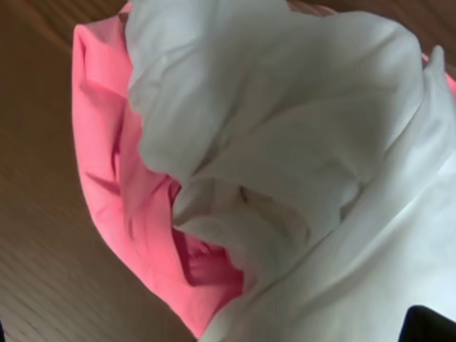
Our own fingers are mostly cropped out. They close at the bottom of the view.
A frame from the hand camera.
The white fabric at column 360, row 196 sits 14.6 cm from the gripper's fingertips.
